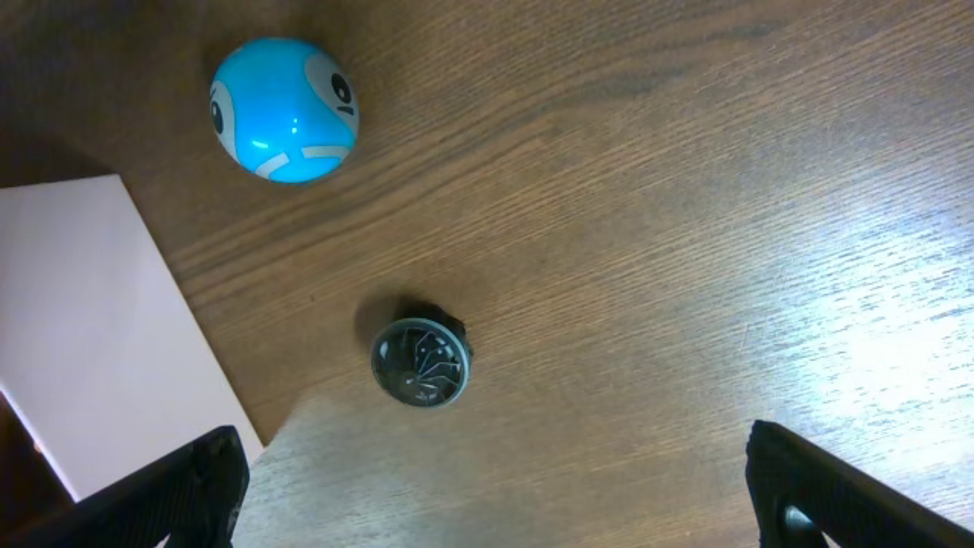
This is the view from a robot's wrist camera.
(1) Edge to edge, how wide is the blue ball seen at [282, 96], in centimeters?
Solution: 6 centimeters
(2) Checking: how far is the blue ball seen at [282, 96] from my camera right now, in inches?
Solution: 8 inches
